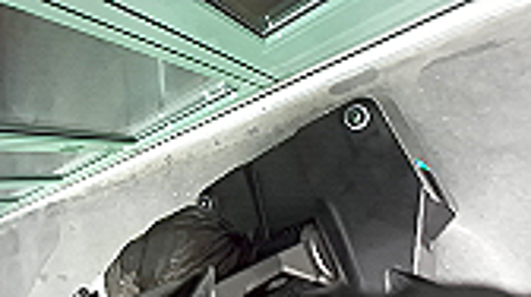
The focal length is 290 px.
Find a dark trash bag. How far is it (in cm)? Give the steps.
Location: (191, 241)
Edges: (116, 261), (240, 234)
Span in the image = sqrt((240 - 116)**2 + (261 - 234)**2) = 127 px
Actual span ~ 24.8 cm
Depth = focal length * actual span / span in the image = 290 * 24.8 / 127 = 56.6 cm
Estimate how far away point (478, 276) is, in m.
0.71
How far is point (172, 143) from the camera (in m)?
1.42
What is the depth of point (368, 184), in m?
0.63
